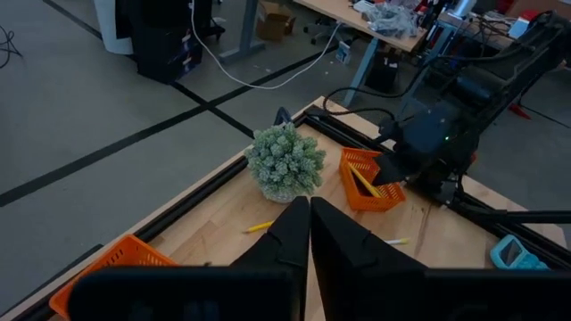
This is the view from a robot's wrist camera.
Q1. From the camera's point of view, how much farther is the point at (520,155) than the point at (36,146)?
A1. roughly 1.35 metres

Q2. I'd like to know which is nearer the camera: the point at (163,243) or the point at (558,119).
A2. the point at (163,243)

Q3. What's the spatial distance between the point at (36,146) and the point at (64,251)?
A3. roughly 0.70 metres

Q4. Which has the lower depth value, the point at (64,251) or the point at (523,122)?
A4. the point at (64,251)

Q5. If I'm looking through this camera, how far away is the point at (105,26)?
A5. roughly 2.19 metres

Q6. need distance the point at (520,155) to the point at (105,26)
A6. roughly 3.92 metres

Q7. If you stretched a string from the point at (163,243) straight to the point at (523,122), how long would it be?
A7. roughly 4.41 metres

